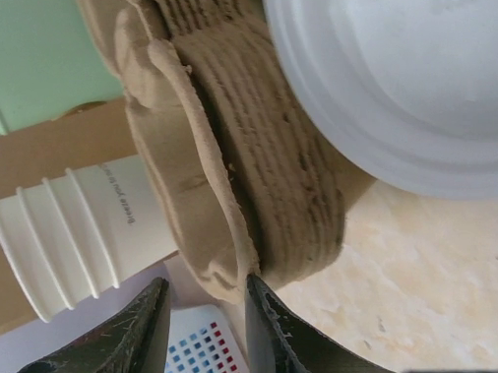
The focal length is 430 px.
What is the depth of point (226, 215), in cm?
14.4
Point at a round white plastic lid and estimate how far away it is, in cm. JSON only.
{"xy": [463, 83], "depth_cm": 9.9}
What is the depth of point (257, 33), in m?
0.15
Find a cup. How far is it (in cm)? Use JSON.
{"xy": [84, 233], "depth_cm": 25.4}
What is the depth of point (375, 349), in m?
0.24
